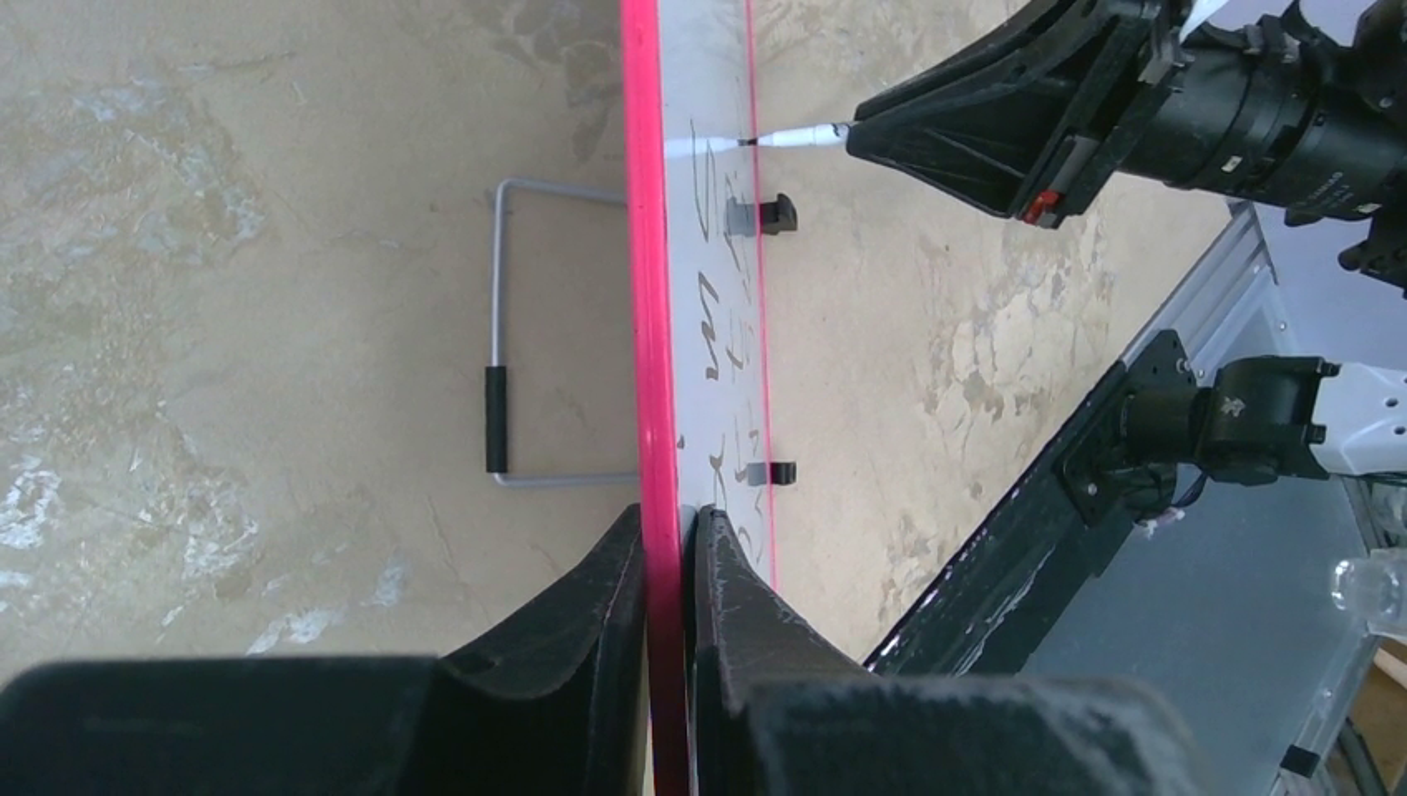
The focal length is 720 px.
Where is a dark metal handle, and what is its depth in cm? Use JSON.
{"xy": [495, 373], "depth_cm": 35.4}
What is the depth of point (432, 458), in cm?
34.3
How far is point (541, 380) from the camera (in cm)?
36.8
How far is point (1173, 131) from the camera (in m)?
0.264
